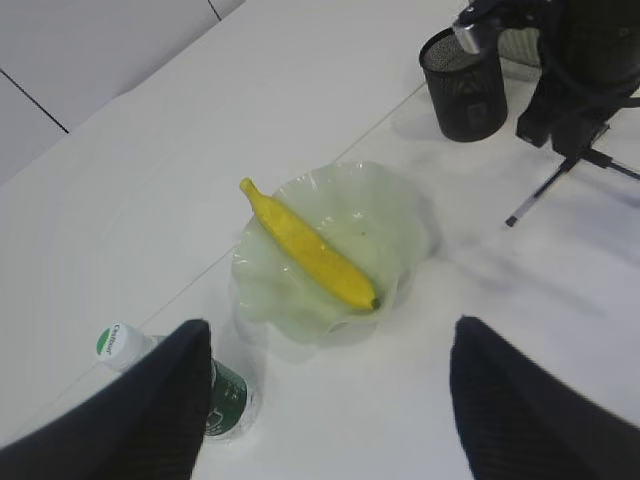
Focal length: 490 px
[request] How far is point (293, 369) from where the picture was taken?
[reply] About 50.1 cm
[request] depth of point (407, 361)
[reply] About 45.9 cm
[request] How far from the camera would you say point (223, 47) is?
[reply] About 98.5 cm
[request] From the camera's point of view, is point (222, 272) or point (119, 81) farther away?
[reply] Point (119, 81)
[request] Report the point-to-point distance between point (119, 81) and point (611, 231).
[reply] About 95.1 cm
